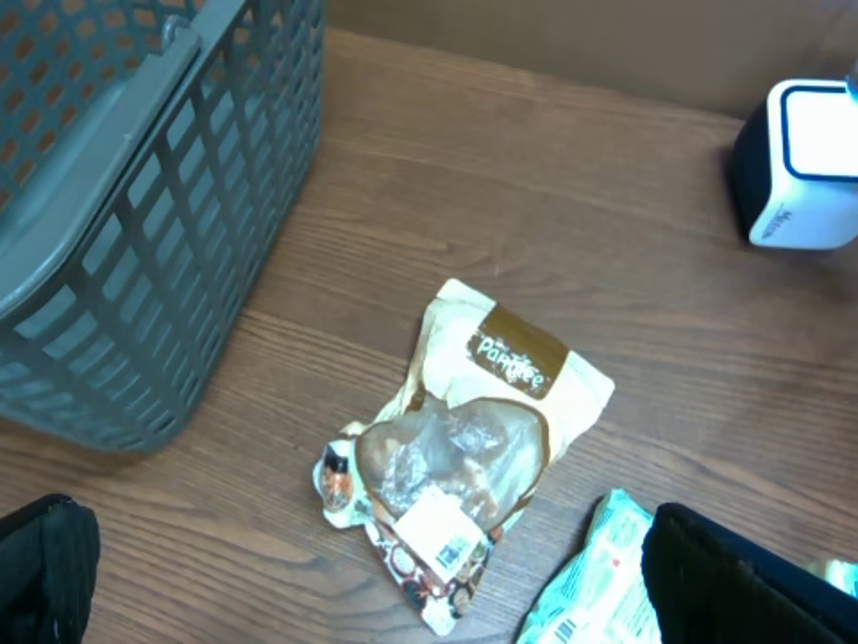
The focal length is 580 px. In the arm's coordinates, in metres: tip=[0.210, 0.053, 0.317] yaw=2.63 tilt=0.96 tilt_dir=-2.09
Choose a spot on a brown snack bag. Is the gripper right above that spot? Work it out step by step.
Brown snack bag: at (428, 474)
Where the gripper would land: (357, 616)
Gap right in the image ≈ 0.046 m
Gap up in the image ≈ 0.084 m
Image right, in the arm's axes = (cos(yaw), sin(yaw)) = (cos(2.63), sin(2.63)) = (-0.872, 0.490)
Image up, in the arm's axes = (-sin(yaw), cos(yaw)) = (-0.490, -0.872)
Move = gap right * image right + gap up * image up = 0.046 * (-0.872, 0.490) + 0.084 * (-0.490, -0.872) = (-0.081, -0.051) m
New position = tip + move = (0.210, 0.053) + (-0.081, -0.051) = (0.129, 0.002) m
Length of the move = sqrt((-0.081)^2 + (-0.051)^2) = 0.096 m
Lined up (within 0.02 m)? 0.096 >= 0.02, so no
